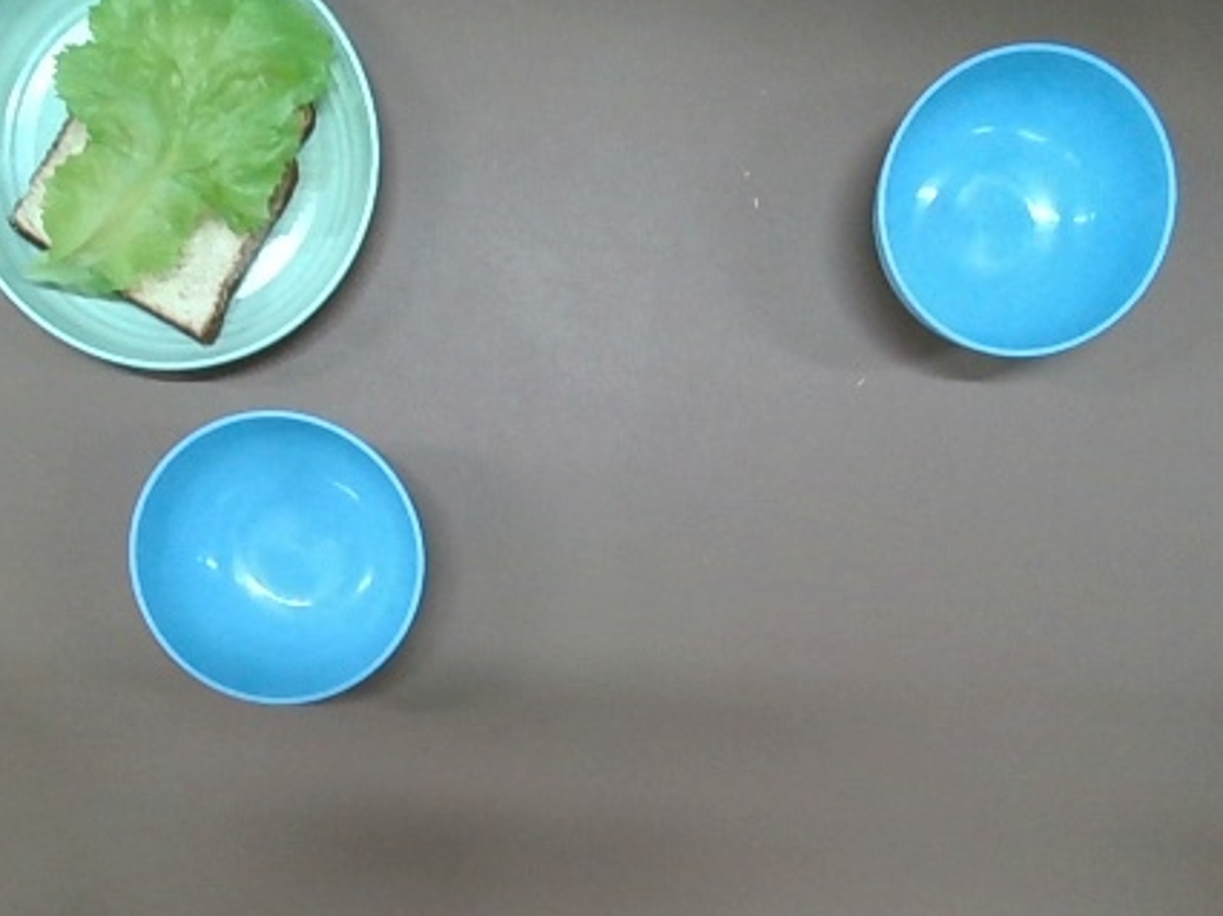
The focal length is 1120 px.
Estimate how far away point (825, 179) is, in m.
0.540
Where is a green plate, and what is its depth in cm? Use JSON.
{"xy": [1, 116], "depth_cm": 52.1}
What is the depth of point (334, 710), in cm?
57.4
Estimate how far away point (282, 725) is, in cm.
57.5
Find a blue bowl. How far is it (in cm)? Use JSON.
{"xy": [1029, 188], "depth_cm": 53.2}
